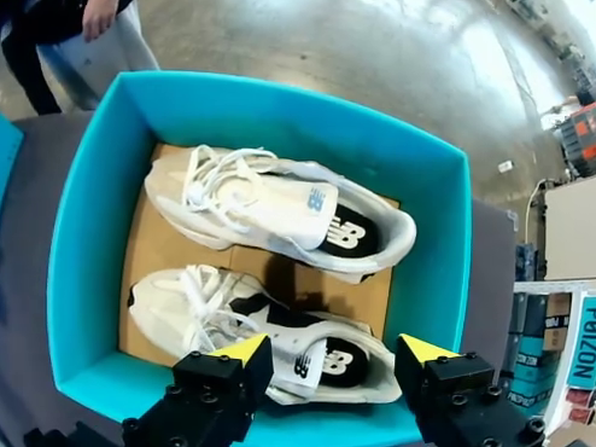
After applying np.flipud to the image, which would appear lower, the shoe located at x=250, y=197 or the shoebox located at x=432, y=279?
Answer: The shoe.
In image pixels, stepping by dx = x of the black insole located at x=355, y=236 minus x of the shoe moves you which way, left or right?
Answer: Right.
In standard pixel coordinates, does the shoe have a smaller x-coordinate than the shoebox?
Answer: Yes.
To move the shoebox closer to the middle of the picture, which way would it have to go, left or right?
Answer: Left.
